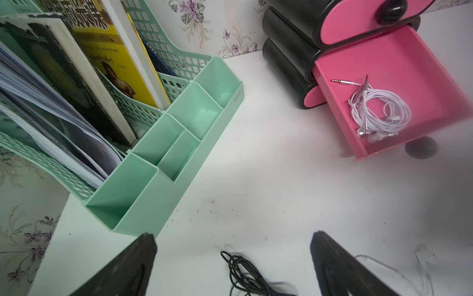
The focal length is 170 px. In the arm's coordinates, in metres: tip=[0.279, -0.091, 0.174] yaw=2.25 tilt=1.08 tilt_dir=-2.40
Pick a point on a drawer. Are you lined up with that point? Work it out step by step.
Drawer: pixel (403, 68)
Going straight down, the gripper lands at: (249, 256)
Gap right in the picture ≈ 0.278 m
Gap up in the picture ≈ 0.244 m
Picture right, in the arm's axes = (cos(yaw), sin(yaw)) = (cos(2.25), sin(2.25)) = (-0.628, 0.778)
Picture up, in the arm's axes = (-sin(yaw), cos(yaw)) = (-0.778, -0.628)
Move = gap right · picture right + gap up · picture up = 0.278 · (-0.628, 0.778) + 0.244 · (-0.778, -0.628) = (-0.364, 0.063) m
Goal = tip + move = (0.279, -0.091) + (-0.364, 0.063) = (-0.085, -0.028) m
Length of the move = √((-0.364)² + 0.063²) = 0.369 m
Lined up (within 0.02 m)? 0.369 ≥ 0.02, so no
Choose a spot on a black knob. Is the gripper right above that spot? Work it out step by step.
Black knob: pixel (391, 10)
Going straight down, the gripper lands at: (249, 256)
Gap right in the picture ≈ 0.203 m
Gap up in the picture ≈ 0.236 m
Picture right, in the arm's axes = (cos(yaw), sin(yaw)) = (cos(2.25), sin(2.25)) = (-0.628, 0.778)
Picture up, in the arm's axes = (-sin(yaw), cos(yaw)) = (-0.778, -0.628)
Move = gap right · picture right + gap up · picture up = 0.203 · (-0.628, 0.778) + 0.236 · (-0.778, -0.628) = (-0.311, 0.010) m
Goal = tip + move = (0.279, -0.091) + (-0.311, 0.010) = (-0.032, -0.081) m
Length of the move = √((-0.311)² + 0.010²) = 0.311 m
Lined up (within 0.02 m)? 0.311 ≥ 0.02, so no
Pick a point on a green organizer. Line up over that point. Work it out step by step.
Green organizer: pixel (137, 187)
Going straight down, the gripper lands at: (249, 256)
Gap right in the picture ≈ -0.174 m
Gap up in the picture ≈ 0.090 m
Picture right, in the arm's axes = (cos(yaw), sin(yaw)) = (cos(2.25), sin(2.25)) = (-0.628, 0.778)
Picture up, in the arm's axes = (-sin(yaw), cos(yaw)) = (-0.778, -0.628)
Move = gap right · picture right + gap up · picture up = -0.174 · (-0.628, 0.778) + 0.090 · (-0.778, -0.628) = (0.039, -0.192) m
Goal = tip + move = (0.279, -0.091) + (0.039, -0.192) = (0.318, -0.283) m
Length of the move = √(0.039² + (-0.192)²) = 0.196 m
Already lined up (within 0.02 m)? 0.196 ≥ 0.02, so no
